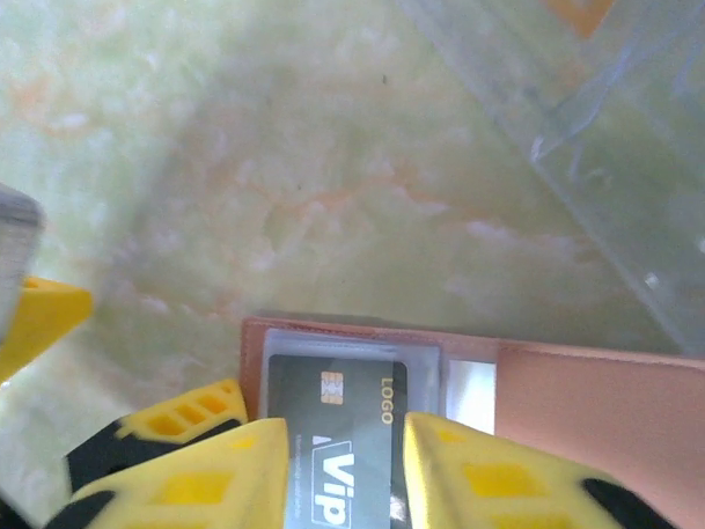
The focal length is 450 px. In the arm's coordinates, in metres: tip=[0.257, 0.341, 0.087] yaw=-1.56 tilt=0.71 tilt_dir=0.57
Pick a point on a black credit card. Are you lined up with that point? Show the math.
Black credit card: at (343, 406)
Going straight down, the gripper lands at: (427, 393)
Gap right in the picture ≈ -0.029 m
Gap up in the picture ≈ -0.006 m
Picture right, in the arm's axes = (cos(yaw), sin(yaw)) = (cos(-1.56), sin(-1.56)) = (0.011, -1.000)
Picture up, in the arm's axes = (-sin(yaw), cos(yaw)) = (1.000, 0.011)
Move = gap right · picture right + gap up · picture up = -0.029 · (0.011, -1.000) + (-0.006) · (1.000, 0.011) = (-0.006, 0.029) m
Goal = tip + move = (0.257, 0.341) + (-0.006, 0.029) = (0.251, 0.370) m
Length of the move = √((-0.006)² + 0.029²) = 0.030 m
Lined up (within 0.02 m)? 0.030 ≥ 0.02, so no
